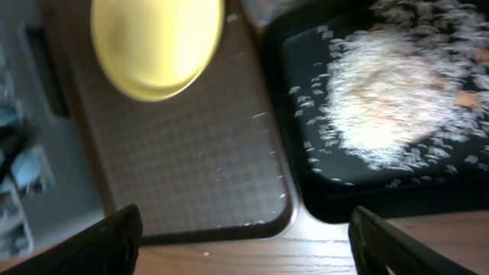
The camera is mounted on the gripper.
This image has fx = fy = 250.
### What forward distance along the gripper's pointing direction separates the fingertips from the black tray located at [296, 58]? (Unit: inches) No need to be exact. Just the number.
7

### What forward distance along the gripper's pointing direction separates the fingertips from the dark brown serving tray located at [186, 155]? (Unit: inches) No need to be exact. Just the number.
8

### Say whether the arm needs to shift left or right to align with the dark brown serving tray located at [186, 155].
left

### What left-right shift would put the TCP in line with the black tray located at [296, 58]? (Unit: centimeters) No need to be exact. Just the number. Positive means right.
5

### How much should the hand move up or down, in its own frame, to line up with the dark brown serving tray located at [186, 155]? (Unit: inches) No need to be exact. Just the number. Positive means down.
3

